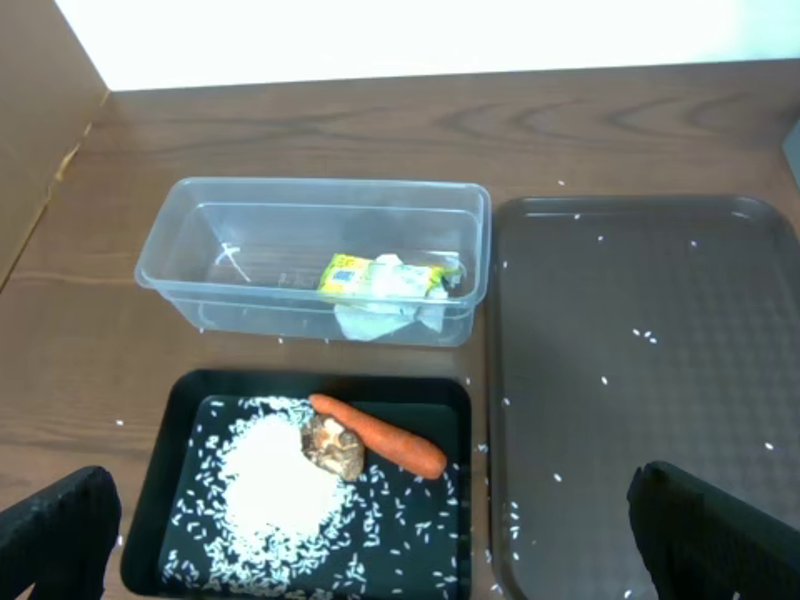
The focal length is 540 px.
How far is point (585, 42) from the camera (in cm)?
69.2
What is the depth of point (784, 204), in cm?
56.4
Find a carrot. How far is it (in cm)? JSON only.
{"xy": [389, 440], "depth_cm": 45.7}
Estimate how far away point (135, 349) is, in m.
0.57
